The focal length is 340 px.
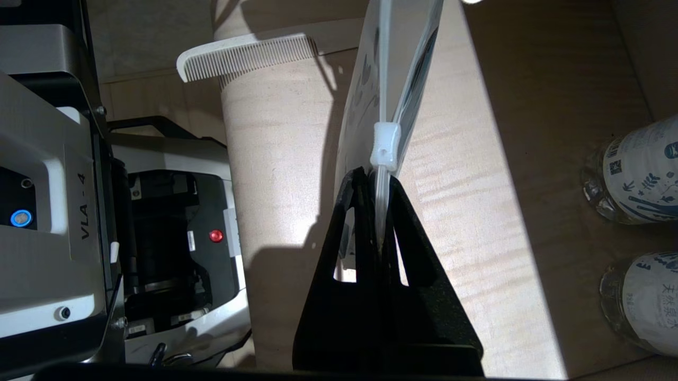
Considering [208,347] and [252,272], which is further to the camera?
[208,347]

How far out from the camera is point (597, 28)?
1.005 feet

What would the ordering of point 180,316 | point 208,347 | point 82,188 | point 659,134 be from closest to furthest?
point 659,134 → point 82,188 → point 208,347 → point 180,316

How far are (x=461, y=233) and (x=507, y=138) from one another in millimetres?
88

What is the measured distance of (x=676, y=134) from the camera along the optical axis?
7.91 inches

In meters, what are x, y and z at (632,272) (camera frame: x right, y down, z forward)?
(0.200, 0.056, 0.228)

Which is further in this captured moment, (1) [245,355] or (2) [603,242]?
(1) [245,355]

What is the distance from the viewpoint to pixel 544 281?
0.248 meters

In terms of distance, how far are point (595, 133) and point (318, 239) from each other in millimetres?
249

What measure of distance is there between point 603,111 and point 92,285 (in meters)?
0.465

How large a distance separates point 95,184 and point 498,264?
368 mm

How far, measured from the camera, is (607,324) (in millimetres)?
247

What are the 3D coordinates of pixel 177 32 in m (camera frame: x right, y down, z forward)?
(-0.533, -0.522, 1.116)

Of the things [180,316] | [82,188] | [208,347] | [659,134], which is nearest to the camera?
[659,134]

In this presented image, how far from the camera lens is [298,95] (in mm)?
251

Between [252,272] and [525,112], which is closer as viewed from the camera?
[252,272]

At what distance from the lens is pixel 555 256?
0.831 feet

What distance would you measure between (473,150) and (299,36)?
0.159 m

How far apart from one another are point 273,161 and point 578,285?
24.3 cm

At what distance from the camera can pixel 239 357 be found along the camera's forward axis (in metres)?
0.891

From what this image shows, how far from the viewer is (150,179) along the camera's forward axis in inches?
29.19

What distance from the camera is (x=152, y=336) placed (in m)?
0.657

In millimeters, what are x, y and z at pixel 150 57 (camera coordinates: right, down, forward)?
(-607, -428, 1086)
